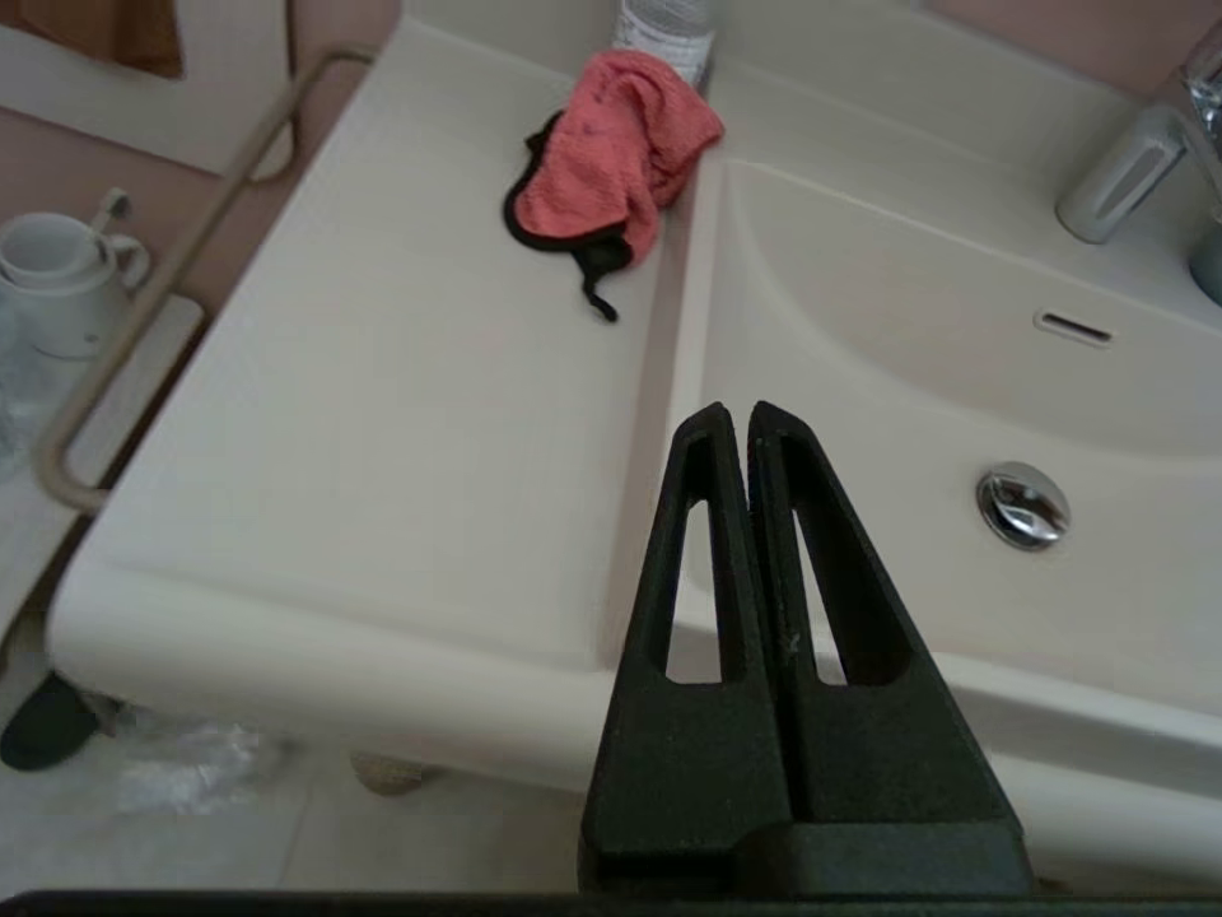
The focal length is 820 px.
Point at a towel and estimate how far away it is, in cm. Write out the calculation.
Location: (614, 159)
Opposite edges: (559, 253), (667, 62)
Apparent size = √((667 − 559)² + (253 − 62)²) = 219 px
Actual size ≈ 13.7 cm
Depth = focal length × actual size ÷ apparent size = 820 × 13.7 ÷ 219 = 51.3 cm
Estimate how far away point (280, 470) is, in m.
0.373
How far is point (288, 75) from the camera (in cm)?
64.8
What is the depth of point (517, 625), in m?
0.371
